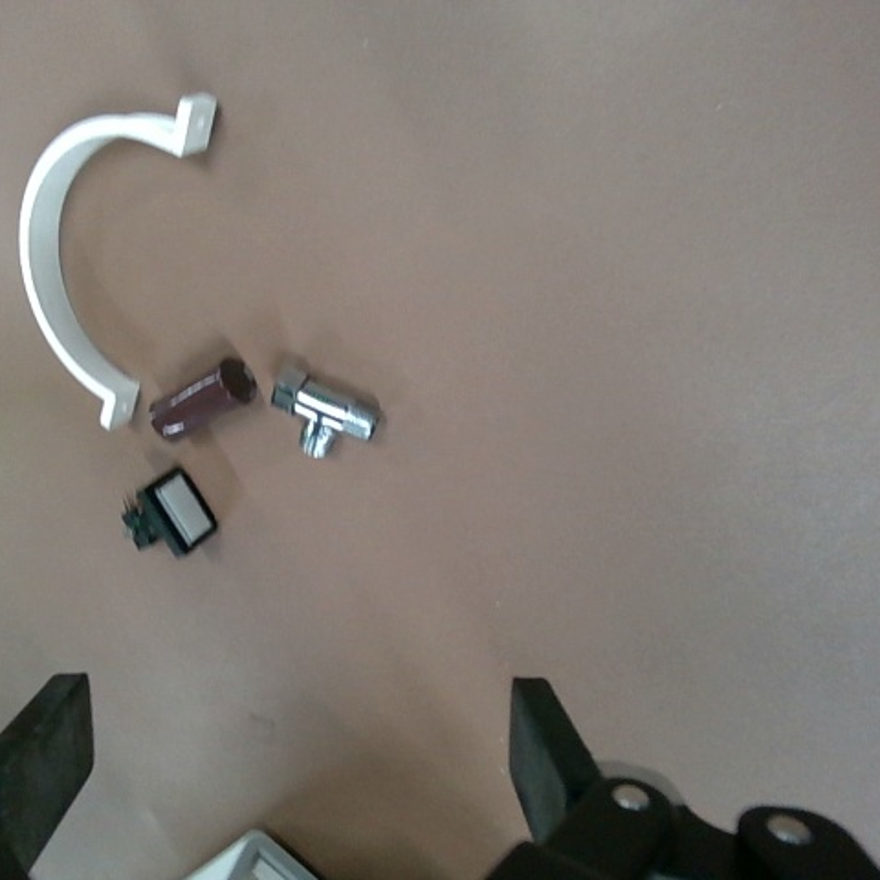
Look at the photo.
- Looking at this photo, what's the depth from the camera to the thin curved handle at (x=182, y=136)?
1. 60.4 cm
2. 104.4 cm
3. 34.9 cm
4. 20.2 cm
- 3.
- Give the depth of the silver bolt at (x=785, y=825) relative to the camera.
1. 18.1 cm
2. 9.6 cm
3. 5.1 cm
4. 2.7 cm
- 2.
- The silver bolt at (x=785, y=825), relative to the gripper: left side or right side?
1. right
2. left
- 1.
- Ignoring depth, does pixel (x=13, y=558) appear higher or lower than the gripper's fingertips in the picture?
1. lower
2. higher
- 2.
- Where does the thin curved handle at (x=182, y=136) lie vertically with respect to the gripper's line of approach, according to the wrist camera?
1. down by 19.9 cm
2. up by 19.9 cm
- 2.
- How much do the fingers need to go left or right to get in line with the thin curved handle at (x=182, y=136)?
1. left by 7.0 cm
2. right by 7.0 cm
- 1.
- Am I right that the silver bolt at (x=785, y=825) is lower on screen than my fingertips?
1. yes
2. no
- 1.
